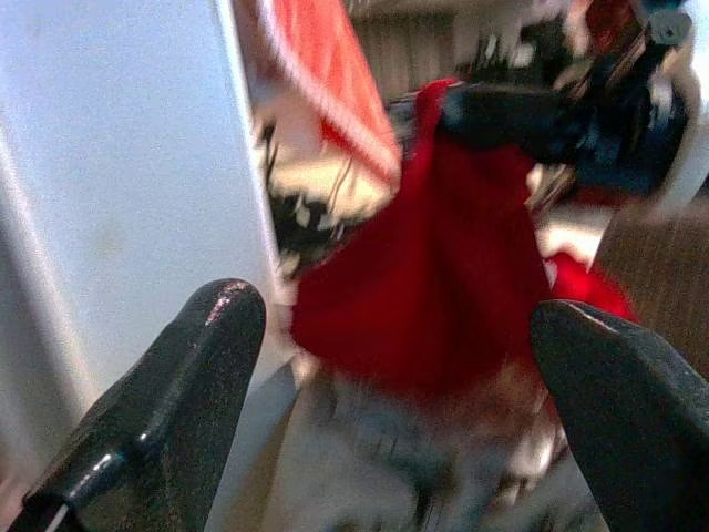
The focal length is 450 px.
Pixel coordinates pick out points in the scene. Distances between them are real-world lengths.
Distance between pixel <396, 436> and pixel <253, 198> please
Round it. 20 centimetres
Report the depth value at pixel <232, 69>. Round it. 29 centimetres
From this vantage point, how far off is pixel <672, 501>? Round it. 6 centimetres
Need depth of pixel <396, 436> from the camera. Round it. 33 centimetres
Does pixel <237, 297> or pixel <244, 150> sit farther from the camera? pixel <244, 150>
